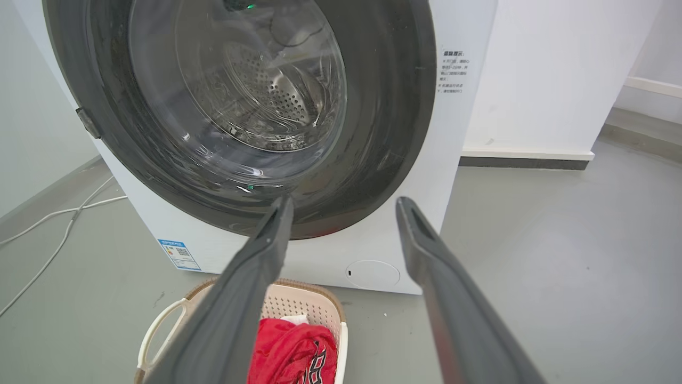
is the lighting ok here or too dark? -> Lighting is fine, the scene is bright and easy to make out.
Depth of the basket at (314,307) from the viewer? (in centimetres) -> 49.9 cm, roughly.
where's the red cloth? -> It's in the beige basket on the floor, in front of the washer.
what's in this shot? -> A gripper's two grey fingers are in front of a white front-loading washing machine with a round door, with a beige basket holding red fabric on the grey floor.
